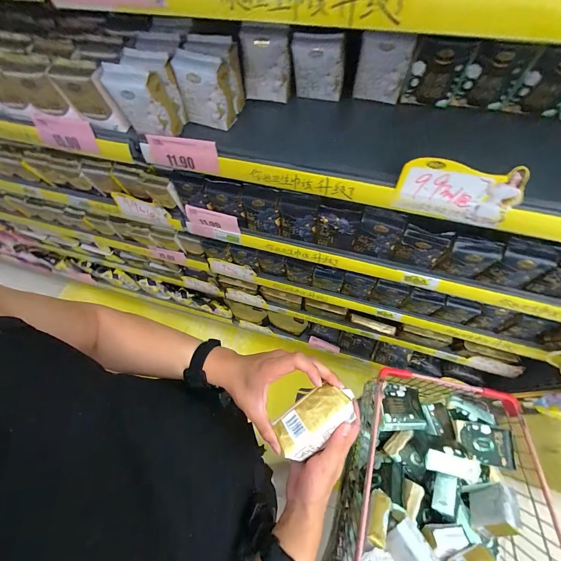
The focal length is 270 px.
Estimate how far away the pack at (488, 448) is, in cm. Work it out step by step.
Edges: (453, 421), (515, 469)
Actual span ≈ 19.9 cm
Apparent span = √((515 − 453)² + (469 − 421)²) = 78 px
Depth = focal length × actual span ÷ apparent span = 270 × 19.9 ÷ 78 = 68.9 cm
